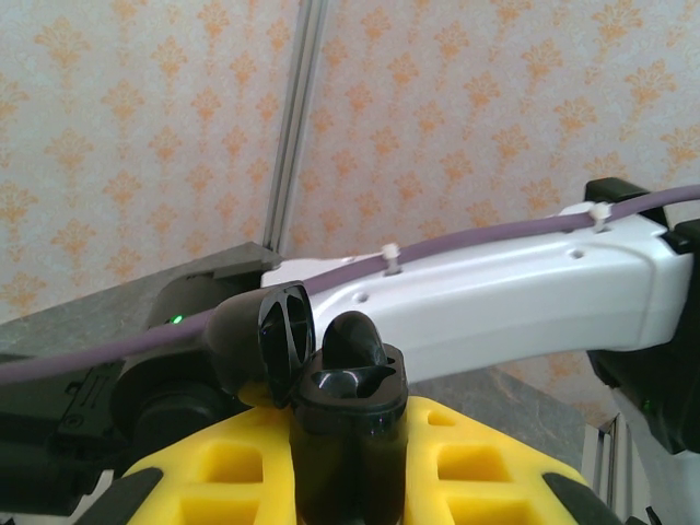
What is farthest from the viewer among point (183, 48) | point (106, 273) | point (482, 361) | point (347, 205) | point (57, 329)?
point (347, 205)

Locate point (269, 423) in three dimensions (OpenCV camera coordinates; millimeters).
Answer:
(-13, 28, 76)

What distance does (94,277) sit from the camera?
0.651 meters

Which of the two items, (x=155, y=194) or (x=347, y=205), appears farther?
(x=347, y=205)

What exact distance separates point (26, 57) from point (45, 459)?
48.3 cm

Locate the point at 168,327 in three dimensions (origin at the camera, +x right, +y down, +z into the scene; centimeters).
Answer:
(-6.8, 2.5, 16.6)

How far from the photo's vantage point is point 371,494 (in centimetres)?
6.8

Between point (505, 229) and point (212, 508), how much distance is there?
0.577 feet

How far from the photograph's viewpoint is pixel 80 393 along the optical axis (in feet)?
0.651

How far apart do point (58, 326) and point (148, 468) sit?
2.055ft

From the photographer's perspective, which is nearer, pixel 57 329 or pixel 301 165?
pixel 57 329

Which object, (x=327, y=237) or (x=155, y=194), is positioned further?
(x=327, y=237)

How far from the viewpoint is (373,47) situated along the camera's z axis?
29.44 inches

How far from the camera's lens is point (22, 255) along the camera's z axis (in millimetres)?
551

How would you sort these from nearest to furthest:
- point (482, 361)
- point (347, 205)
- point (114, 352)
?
point (114, 352) → point (482, 361) → point (347, 205)

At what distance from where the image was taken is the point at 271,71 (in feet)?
2.554

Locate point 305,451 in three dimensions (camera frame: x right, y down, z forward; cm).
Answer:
(-0.6, 3.0, 6.9)

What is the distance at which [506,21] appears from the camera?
632 mm

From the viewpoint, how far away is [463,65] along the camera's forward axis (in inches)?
26.72

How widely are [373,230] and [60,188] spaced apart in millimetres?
517

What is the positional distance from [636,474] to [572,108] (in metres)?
0.513

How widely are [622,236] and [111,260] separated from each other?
2.233ft

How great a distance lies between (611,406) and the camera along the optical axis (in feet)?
2.258
